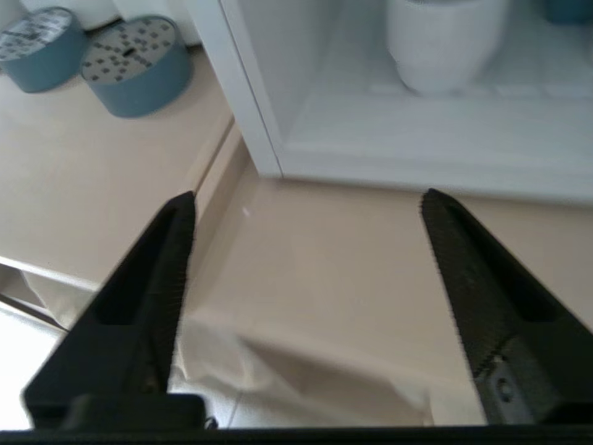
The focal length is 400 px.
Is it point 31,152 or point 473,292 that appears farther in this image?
point 31,152

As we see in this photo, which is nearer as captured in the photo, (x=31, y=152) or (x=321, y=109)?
(x=321, y=109)

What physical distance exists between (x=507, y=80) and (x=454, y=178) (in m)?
0.083

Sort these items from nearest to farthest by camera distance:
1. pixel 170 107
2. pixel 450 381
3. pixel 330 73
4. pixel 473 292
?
pixel 473 292 → pixel 450 381 → pixel 330 73 → pixel 170 107

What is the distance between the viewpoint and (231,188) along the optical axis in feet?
1.177

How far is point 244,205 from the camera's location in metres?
0.355

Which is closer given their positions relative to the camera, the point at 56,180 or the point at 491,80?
the point at 491,80

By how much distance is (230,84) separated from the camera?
0.858 ft

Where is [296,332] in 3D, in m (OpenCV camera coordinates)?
(0.000, 0.078, 0.289)

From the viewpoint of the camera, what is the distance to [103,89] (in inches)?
16.91

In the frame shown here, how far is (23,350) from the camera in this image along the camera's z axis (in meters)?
1.350

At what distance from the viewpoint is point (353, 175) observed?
1.022ft

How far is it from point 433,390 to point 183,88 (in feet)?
1.299

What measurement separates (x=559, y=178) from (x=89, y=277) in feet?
1.226

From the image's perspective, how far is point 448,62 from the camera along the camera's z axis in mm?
275

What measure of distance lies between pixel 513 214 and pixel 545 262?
0.040 metres

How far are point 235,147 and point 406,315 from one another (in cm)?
20.2

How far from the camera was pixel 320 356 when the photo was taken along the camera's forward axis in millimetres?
279

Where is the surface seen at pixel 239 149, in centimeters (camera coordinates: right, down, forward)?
(-5.2, -6.6, 36.4)

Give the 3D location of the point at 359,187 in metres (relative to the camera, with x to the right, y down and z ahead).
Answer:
(0.052, -0.029, 0.338)

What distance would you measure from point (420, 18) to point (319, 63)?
104 millimetres

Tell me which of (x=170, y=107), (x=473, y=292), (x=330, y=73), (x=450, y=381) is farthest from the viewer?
(x=170, y=107)

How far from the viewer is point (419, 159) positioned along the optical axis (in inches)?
11.21
